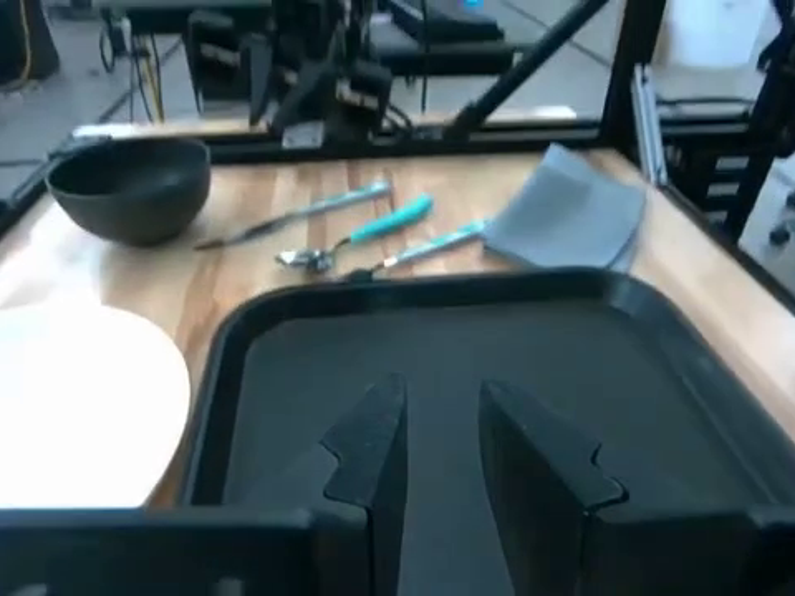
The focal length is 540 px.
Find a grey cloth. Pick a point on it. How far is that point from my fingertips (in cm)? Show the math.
Where the fingertips would meet: pixel (445, 397), depth: about 11.0 cm
Grey cloth: pixel (565, 225), depth: about 52.5 cm
Ahead = object depth - fingertip depth = 52.5 - 11.0 = 41.5 cm
Right of the fingertips: about 15.6 cm
Down from the fingertips: about -9.5 cm
Distance = sqrt(ahead^2 + right^2 + down^2) = sqrt(41.5^2 + 15.6^2 + (-9.5)^2) = 45.3 cm
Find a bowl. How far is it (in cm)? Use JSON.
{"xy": [146, 201], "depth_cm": 49.8}
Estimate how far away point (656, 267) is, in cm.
50.8
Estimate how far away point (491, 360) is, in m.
0.41
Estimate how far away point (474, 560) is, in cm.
28.9
